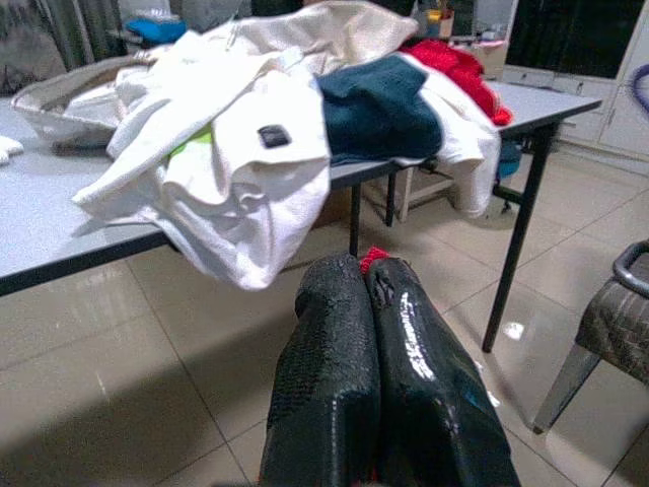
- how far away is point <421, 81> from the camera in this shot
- about 19.3 inches
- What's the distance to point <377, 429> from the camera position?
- about 2.4 inches
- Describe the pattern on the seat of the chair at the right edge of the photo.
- The chair seat has a grey checked pattern.
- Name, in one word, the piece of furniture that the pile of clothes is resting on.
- Table
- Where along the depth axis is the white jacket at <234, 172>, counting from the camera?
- about 14.4 inches
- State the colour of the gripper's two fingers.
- The gripper's fingers are black.
